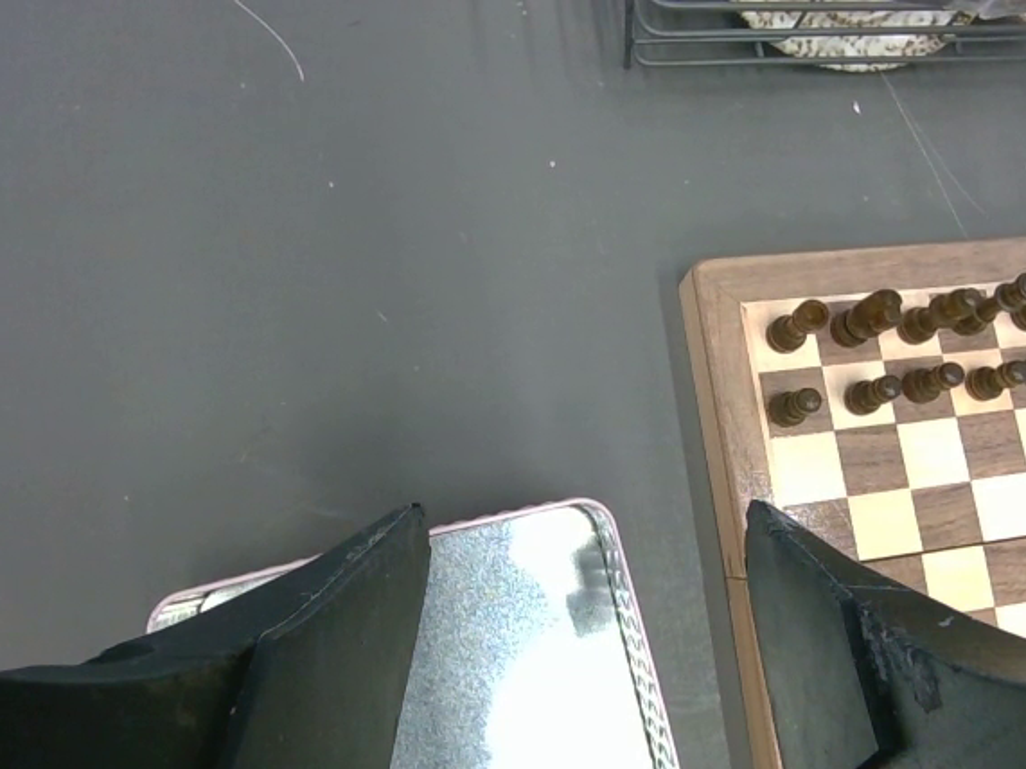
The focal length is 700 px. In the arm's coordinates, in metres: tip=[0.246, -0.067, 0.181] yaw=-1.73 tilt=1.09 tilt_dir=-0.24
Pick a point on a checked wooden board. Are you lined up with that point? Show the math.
Checked wooden board: pixel (1003, 507)
Where the gripper would land, going straight down: (534, 553)
Offset right in the picture ≈ 0.212 m
Offset up in the picture ≈ 0.020 m
Picture right, in the arm's axes = (cos(yaw), sin(yaw)) = (cos(-1.73), sin(-1.73)) = (-0.159, -0.987)
Picture up, in the arm's axes = (-sin(yaw), cos(yaw)) = (0.987, -0.159)
Move = offset right * picture right + offset up * picture up = 0.212 * (-0.159, -0.987) + 0.020 * (0.987, -0.159) = (-0.014, -0.212) m
New position = tip + move = (0.246, -0.067) + (-0.014, -0.212) = (0.232, -0.279) m
Length of the move = sqrt((-0.014)^2 + (-0.212)^2) = 0.212 m
Lined up (within 0.02 m)? 0.212 >= 0.02, so no
